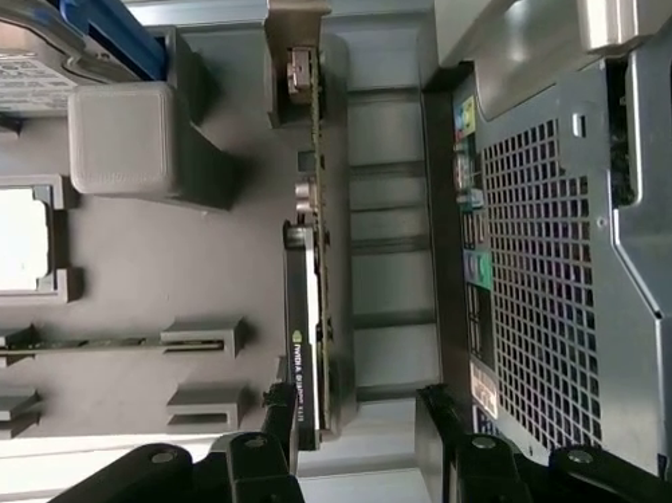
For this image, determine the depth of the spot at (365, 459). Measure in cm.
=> About 29.0 centimetres.
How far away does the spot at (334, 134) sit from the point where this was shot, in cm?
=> About 27.5 centimetres.
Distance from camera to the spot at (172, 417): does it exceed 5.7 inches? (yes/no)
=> Yes.
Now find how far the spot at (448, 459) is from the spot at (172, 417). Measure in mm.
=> About 185 millimetres.
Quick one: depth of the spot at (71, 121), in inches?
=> About 5.3 inches.
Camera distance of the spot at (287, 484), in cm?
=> About 8.9 centimetres.
